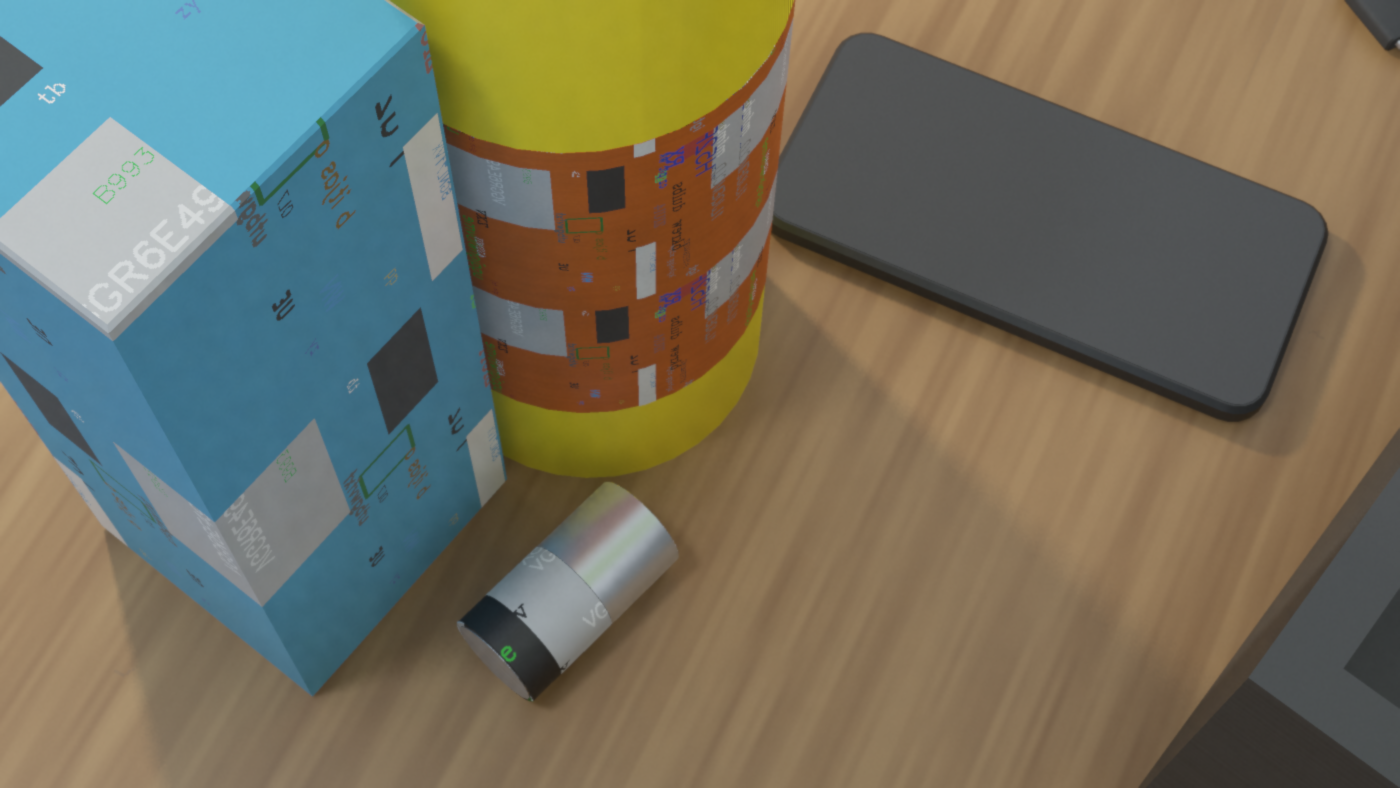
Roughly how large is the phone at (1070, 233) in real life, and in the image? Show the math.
Real size: about 14.2 cm
Edges: (796, 124), (1295, 323)
Apparent size = sqrt((1295 - 796)^2 + (323 - 124)^2) = 537 px
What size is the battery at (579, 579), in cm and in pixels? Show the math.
Real size: about 5.3 cm
Edges: (488, 667), (651, 512)
Apparent size = sqrt((651 - 488)^2 + (667 - 512)^2) = 225 px
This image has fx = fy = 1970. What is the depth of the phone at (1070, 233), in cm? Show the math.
Distance from the camera = focal length * real size / apparent size = 1970 * 14.2 / 537 = 52.1 cm
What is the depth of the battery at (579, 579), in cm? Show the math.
Distance from the camera = focal length * real size / apparent size = 1970 * 5.3 / 225 = 46.4 cm
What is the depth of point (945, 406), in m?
0.51
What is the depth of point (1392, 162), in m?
0.55
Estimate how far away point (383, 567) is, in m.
0.46
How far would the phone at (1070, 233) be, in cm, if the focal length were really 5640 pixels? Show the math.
Distance from the camera = focal length * real size / apparent size = 5640 * 14.2 / 537 = 149.1 cm
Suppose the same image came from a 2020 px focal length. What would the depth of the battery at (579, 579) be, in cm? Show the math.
Distance from the camera = focal length * real size / apparent size = 2020 * 5.3 / 225 = 47.6 cm
